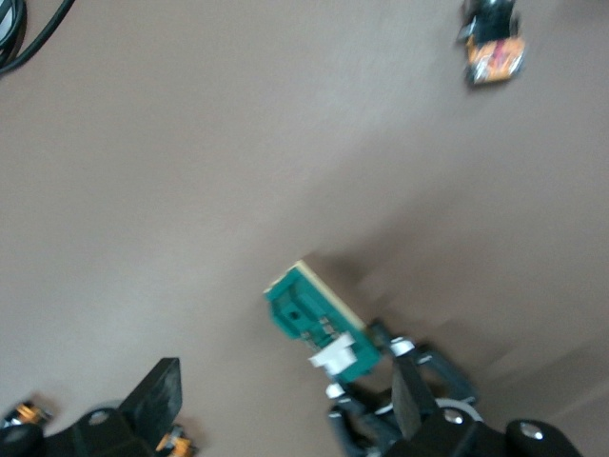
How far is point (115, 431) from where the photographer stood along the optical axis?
4.00 inches

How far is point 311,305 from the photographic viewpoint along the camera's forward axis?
0.320m

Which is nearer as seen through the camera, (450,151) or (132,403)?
(132,403)

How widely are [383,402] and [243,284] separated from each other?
17.8 centimetres

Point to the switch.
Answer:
(314, 324)

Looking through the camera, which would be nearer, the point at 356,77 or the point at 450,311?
the point at 356,77

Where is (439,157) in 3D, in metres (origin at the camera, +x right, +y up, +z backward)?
(0.113, 0.062, -0.315)

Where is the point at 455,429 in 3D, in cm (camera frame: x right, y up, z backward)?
(4.0, -5.4, -9.8)

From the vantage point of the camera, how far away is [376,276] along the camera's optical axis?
34.9 centimetres

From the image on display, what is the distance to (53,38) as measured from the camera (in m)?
0.348

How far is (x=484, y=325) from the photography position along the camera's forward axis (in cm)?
34.2

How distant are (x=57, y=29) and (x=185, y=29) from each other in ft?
0.423

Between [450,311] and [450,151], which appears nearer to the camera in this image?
[450,151]

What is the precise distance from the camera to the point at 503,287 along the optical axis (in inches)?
13.03

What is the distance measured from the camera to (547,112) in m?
0.293

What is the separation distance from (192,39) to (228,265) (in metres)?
0.212

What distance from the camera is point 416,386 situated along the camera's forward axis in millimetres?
122

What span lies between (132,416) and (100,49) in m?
0.352
